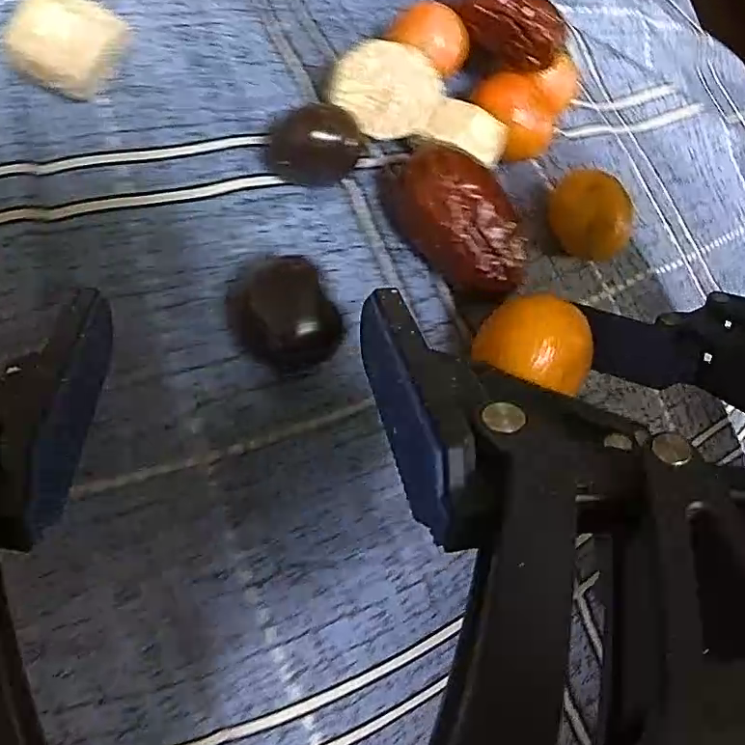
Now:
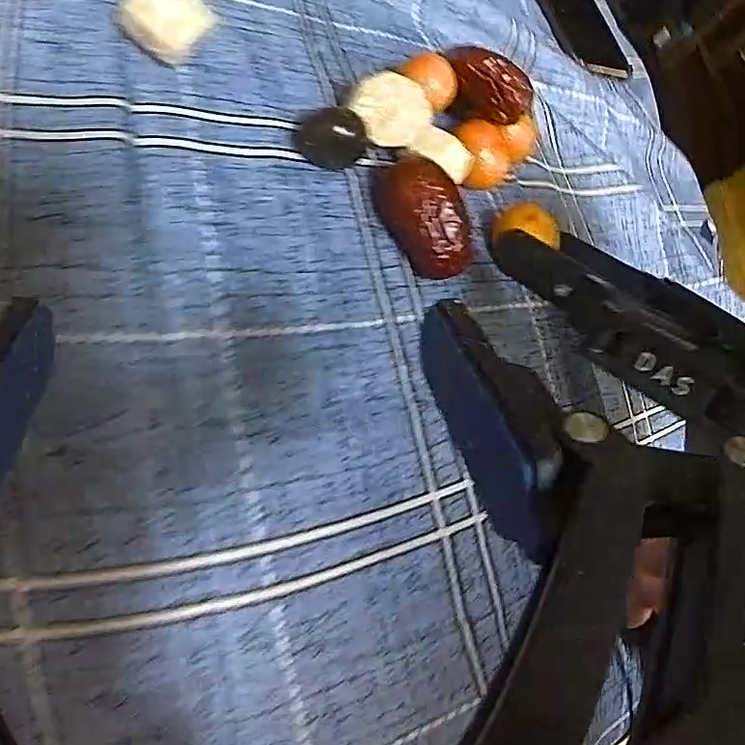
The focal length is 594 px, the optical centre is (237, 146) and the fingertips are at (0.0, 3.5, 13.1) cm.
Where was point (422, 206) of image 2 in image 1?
[451, 215]
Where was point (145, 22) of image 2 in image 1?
[34, 52]
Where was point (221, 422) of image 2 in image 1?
[220, 572]
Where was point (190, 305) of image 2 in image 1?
[151, 429]
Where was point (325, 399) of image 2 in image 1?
[359, 507]
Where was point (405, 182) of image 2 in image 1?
[424, 187]
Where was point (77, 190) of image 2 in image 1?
out of view
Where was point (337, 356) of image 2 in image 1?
[367, 447]
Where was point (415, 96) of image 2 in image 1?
[414, 66]
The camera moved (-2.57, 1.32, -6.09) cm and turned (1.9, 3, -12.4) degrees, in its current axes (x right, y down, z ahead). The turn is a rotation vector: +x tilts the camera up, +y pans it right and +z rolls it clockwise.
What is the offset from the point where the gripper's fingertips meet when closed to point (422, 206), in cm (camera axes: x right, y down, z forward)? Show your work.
Same point in image 1: (451, 215)
Lens distortion: small
Corrected for the turn = (451, 215) rotated by (-1.9, -3, 12.4) degrees = (396, 274)
Shift in y = 274 - 206 = 68 px
Pixels from centre = 274 - 146 = 128 px
Depth = (focal length * move down - pixels from centre * move ahead) / shift = (594 * 1.32 - 128 * (-6.09)) / 68 = (784.08 - (-779.52)) / 68 = 1563.6 / 68 = 23.0 cm
Right of the camera ≈ 7.4 cm
Down from the camera ≈ 2.4 cm
Offset = (right, down, depth) - fingertips = (7.4, 2.4, 23.0) - (0.0, 3.5, 13.1) = (7.4, -1.1, 9.9) cm
If I closed now, would that point be between the fingertips? no
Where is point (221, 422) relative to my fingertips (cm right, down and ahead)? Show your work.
Same point in image 1: (220, 572)
Lens distortion: too large to triangulate
Depth by eye ≈ 16.6 cm
Right of the camera ≈ -0.5 cm
Down from the camera ≈ 8.3 cm
Offset = (right, down, depth) - fingertips = (-0.5, 8.3, 16.6) - (0.0, 3.5, 13.1) = (-0.5, 4.8, 3.5) cm
If I closed now, would that point be between the fingertips? no
